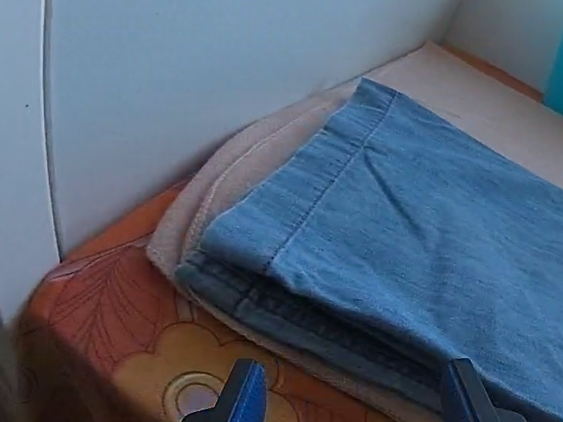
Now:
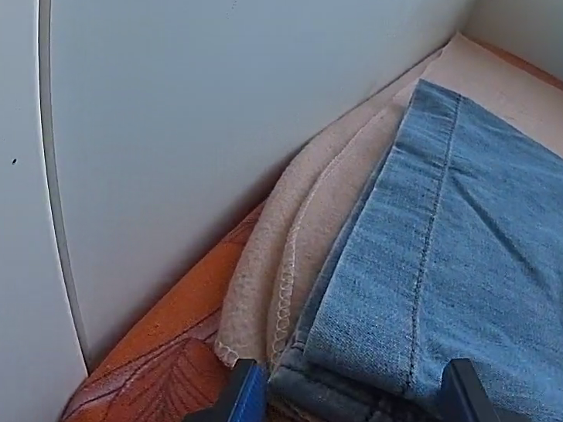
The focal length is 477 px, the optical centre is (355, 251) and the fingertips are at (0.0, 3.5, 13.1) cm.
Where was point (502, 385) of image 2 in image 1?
[348, 302]
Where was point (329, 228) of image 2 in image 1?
[251, 183]
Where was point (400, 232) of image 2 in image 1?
[300, 187]
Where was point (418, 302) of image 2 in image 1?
[297, 231]
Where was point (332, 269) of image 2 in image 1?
[235, 207]
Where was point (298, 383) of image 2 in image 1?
[193, 273]
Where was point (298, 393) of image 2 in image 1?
[192, 279]
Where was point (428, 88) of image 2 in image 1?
[369, 85]
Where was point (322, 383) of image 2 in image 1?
[210, 274]
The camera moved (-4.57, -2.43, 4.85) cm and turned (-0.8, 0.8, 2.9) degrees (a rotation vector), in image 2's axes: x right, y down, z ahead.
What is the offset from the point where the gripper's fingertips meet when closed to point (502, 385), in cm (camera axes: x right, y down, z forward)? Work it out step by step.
Same point in image 1: (348, 302)
Lens distortion: large, but it has little effect on this depth
Corrected for the turn = (348, 302) rotated by (0.8, -0.8, -2.9) degrees = (344, 296)
Parallax in x = 344 - 502 = -158 px
Pixels from centre = 344 - 355 = -11 px
Depth = (focal length * move right - pixels from centre * move ahead) / parallax = (477 * (-4.57) - (-11) * 4.85) / (-158) = (-2179.89 - (-53.35)) / (-158) = -2126.54 / (-158) = 13.5 cm
Right of the camera: about 4.4 cm
Down from the camera: about 4.0 cm
Offset = (right, down, depth) - fingertips = (4.4, 4.0, 13.5) - (0.0, 3.5, 13.1) = (4.4, 0.5, 0.4) cm
Would the fingertips close on that exact spot? maybe
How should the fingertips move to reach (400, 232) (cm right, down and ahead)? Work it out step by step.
Same point in image 1: (300, 187)
Lens distortion: small
Corrected for the turn = (300, 187) rotated by (0.8, -0.8, -2.9) degrees = (290, 183)
Parallax in x = 290 - 400 = -110 px
Pixels from centre = 290 - 355 = -65 px
Depth = (focal length * move right - pixels from centre * move ahead) / parallax = (477 * (-4.57) - (-65) * 4.85) / (-110) = (-2179.89 - (-315.25)) / (-110) = -1864.64 / (-110) = 17.0 cm
Right of the camera = (x - centre x) * depth / focal length = (400 - 355) * 17.0 / 477 = 1.6 cm
Down from the camera = (y - centre y) * depth / focal length = (232 - 251) * 17.0 / 477 = -0.7 cm
Offset = (right, down, depth) - fingertips = (1.6, -0.7, 17.0) - (0.0, 3.5, 13.1) = (1.6, -4.2, 3.9) cm
Would the fingertips close on that exact spot? no
